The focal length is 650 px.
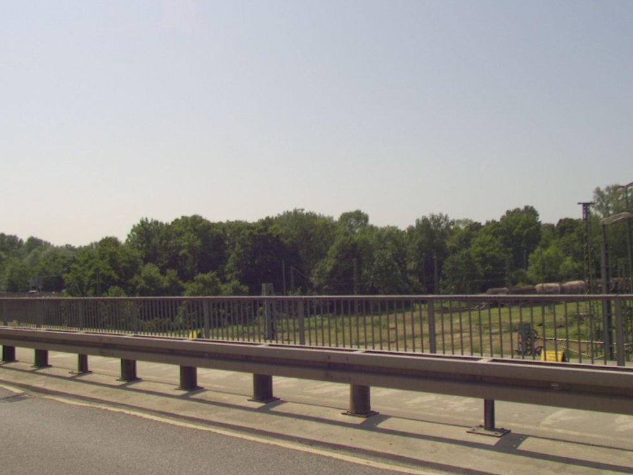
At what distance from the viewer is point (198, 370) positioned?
743 cm

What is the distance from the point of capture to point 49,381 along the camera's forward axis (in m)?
9.79

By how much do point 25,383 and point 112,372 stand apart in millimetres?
1351

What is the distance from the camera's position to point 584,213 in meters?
59.9

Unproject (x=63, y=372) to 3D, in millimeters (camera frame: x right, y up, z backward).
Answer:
(-4352, -2231, -10696)

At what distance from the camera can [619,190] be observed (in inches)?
1168

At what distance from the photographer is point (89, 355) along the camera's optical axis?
9004 millimetres

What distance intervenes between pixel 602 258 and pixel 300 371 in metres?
13.2

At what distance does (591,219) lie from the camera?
59.8 m

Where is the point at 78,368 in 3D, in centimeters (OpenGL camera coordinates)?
(-370, -197, -969)

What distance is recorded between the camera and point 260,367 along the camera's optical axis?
693cm

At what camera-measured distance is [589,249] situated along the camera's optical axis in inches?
2344

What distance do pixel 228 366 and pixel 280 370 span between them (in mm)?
799

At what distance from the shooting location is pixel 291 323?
10397mm

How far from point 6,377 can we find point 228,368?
5.38 meters

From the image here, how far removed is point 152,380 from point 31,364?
398 centimetres

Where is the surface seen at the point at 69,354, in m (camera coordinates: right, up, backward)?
(-3.66, -1.68, -9.26)
